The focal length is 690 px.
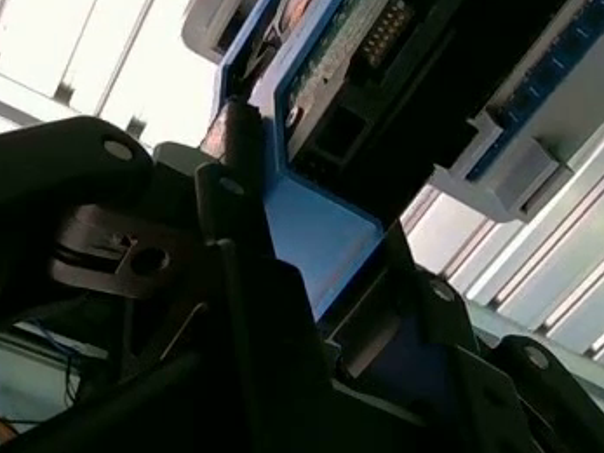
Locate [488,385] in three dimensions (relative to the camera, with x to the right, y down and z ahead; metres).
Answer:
(0.027, 0.023, 0.101)

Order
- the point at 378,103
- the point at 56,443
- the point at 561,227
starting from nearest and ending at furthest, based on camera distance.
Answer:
the point at 56,443, the point at 378,103, the point at 561,227

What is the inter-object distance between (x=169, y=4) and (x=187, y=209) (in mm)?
237

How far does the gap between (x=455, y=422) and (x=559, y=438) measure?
0.106ft

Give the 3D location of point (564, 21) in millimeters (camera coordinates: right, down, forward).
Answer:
(122, -96, 331)

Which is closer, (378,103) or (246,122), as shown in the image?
(378,103)

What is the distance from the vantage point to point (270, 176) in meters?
0.136

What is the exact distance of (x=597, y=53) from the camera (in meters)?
0.339

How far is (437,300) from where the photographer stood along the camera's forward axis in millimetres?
127

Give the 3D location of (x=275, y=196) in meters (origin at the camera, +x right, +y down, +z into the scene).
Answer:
(-0.005, -0.006, 0.134)

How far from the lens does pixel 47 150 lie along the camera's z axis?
3.99 inches

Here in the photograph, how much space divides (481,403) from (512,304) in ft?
1.135

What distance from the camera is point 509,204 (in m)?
0.359

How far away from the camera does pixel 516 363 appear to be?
126mm

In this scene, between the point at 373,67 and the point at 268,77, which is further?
the point at 268,77

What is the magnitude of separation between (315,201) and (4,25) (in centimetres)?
26.0

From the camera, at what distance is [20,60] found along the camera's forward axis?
0.334 metres

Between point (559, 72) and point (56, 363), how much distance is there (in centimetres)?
118.0

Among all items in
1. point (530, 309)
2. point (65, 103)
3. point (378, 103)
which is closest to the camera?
point (378, 103)

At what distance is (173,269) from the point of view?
112 millimetres

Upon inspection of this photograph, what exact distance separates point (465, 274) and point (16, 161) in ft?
1.138

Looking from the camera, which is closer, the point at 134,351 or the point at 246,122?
the point at 134,351

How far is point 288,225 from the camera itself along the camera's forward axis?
0.136 metres
